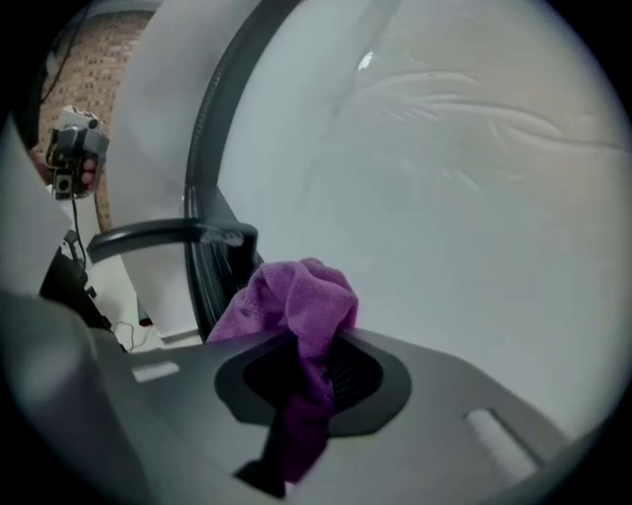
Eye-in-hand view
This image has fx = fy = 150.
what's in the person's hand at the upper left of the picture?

a grey and black handheld device

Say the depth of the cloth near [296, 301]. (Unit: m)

0.087 m

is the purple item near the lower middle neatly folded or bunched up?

bunched up

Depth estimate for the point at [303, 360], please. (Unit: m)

0.082 m

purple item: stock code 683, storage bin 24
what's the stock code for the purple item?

The purple item's stock code is 683.

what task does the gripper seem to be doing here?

handling a cloth

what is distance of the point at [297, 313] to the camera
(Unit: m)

0.086 m

